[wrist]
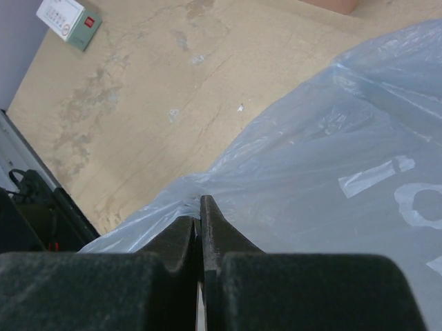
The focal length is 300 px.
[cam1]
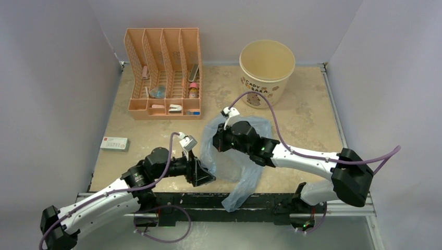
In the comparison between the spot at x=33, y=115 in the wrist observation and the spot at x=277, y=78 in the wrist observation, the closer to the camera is the spot at x=277, y=78 in the wrist observation.
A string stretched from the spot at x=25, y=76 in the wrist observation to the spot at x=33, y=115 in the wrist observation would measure 8.9 centimetres.
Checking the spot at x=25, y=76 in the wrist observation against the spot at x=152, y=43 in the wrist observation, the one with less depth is the spot at x=152, y=43 in the wrist observation.
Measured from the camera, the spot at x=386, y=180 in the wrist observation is 24.3 centimetres away.
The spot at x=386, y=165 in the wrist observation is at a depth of 24.5 centimetres.
